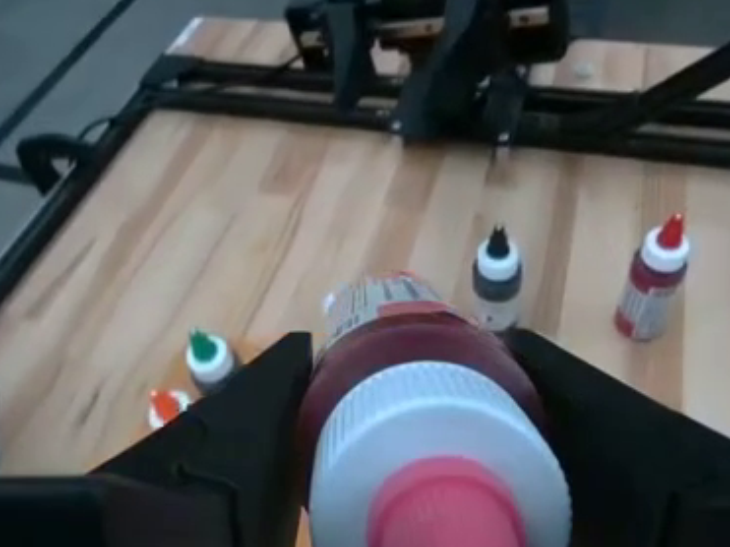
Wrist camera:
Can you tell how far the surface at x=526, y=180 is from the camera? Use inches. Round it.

24 in

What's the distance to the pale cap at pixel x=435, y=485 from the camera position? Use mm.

64 mm

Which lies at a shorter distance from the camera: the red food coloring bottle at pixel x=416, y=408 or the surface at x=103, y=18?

The red food coloring bottle at pixel x=416, y=408

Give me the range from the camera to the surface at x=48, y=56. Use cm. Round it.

257 cm

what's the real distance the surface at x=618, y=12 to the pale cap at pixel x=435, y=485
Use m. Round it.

2.56 m

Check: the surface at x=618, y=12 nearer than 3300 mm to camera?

Yes

